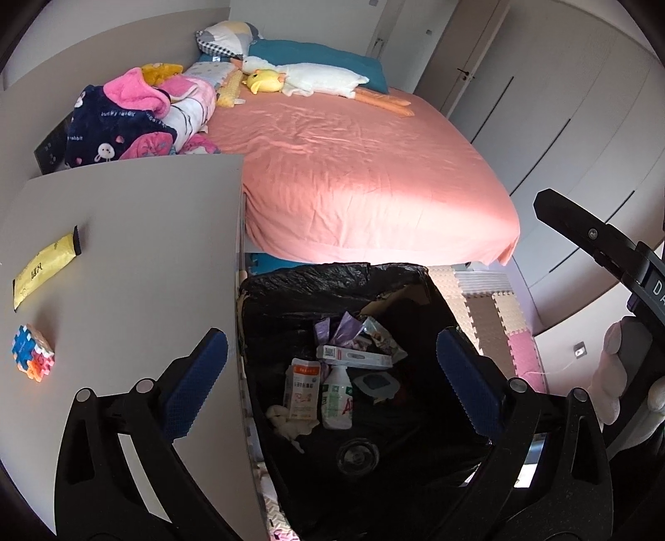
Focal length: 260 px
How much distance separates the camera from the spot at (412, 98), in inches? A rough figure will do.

It's 67 in away.

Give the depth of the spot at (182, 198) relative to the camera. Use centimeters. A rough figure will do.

It's roughly 27 cm from the lens.

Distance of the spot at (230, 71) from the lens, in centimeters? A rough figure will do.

The spot at (230, 71) sits about 103 cm away.

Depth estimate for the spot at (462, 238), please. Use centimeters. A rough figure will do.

Maybe 112 cm.

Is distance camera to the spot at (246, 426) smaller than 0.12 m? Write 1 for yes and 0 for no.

0

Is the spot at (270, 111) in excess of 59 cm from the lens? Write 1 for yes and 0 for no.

1

